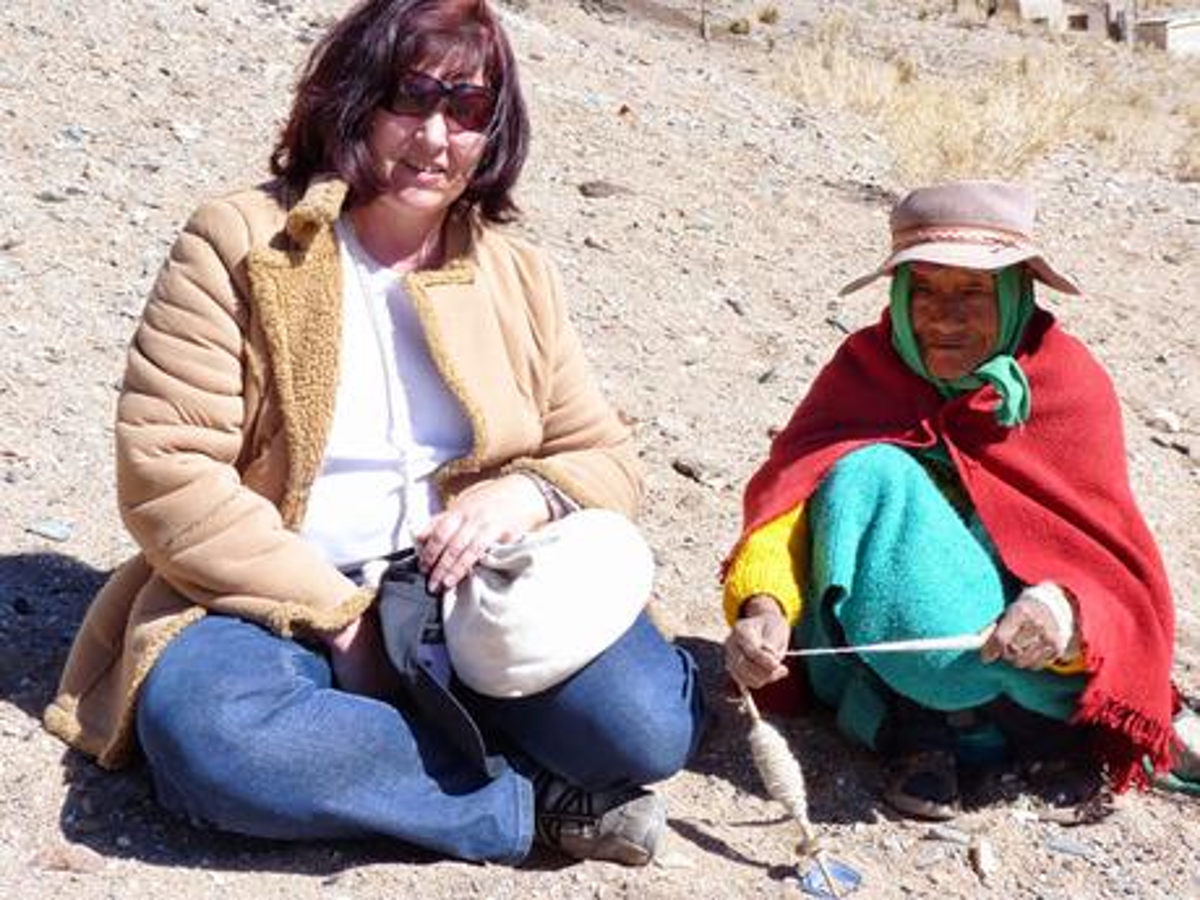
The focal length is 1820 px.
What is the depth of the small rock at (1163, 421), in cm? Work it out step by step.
Endpoints: (1143, 415), (1184, 427)
Physical size ≈ 12.9 cm
Apparent size = √((1184 - 1143)² + (427 - 415)²) = 43 px
Distance = focal length × physical size / apparent size = 1820 × 12.9 / 43 = 546.0 cm
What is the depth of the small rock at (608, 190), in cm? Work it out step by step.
Endpoints: (578, 190), (632, 190)
Physical size ≈ 19.6 cm
Apparent size = 632 - 578 = 54 px
Distance = focal length × physical size / apparent size = 1820 × 19.6 / 54 = 660.6 cm
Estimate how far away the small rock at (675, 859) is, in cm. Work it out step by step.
Endpoints: (655, 860), (693, 859)
Physical size ≈ 5.8 cm
Apparent size = √((693 - 655)² + (860 - 859)²) = 38 px
Distance = focal length × physical size / apparent size = 1820 × 5.8 / 38 = 277.8 cm
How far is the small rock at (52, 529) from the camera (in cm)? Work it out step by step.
Endpoints: (28, 526), (73, 536)
Physical size ≈ 9.1 cm
Apparent size = √((73 - 28)² + (536 - 526)²) = 46 px
Distance = focal length × physical size / apparent size = 1820 × 9.1 / 46 = 360.0 cm
